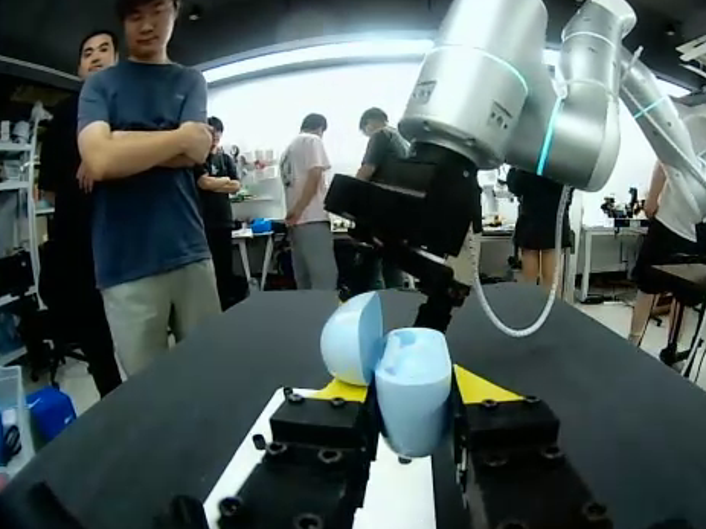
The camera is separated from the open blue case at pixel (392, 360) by 10.3 centimetres.
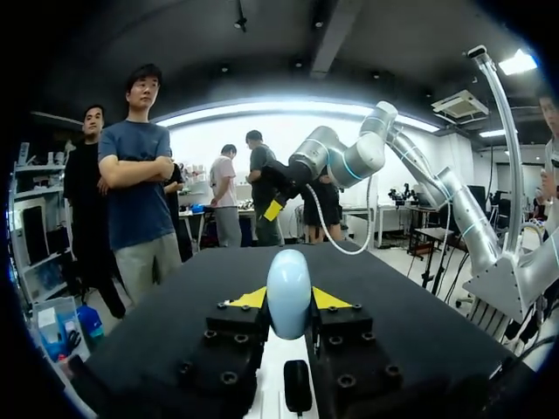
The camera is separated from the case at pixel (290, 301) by 8.9 centimetres.
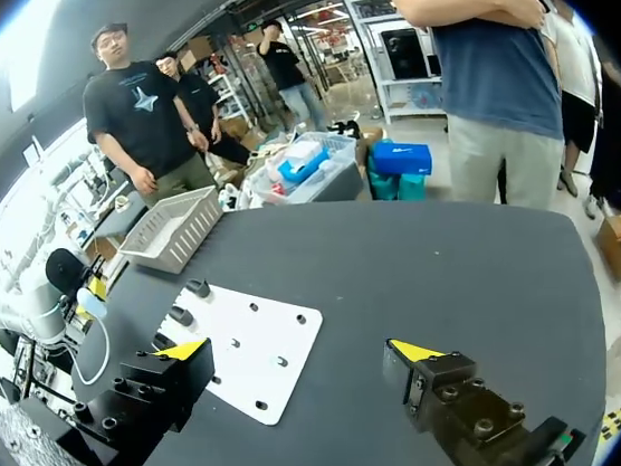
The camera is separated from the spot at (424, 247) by 31.5 centimetres.
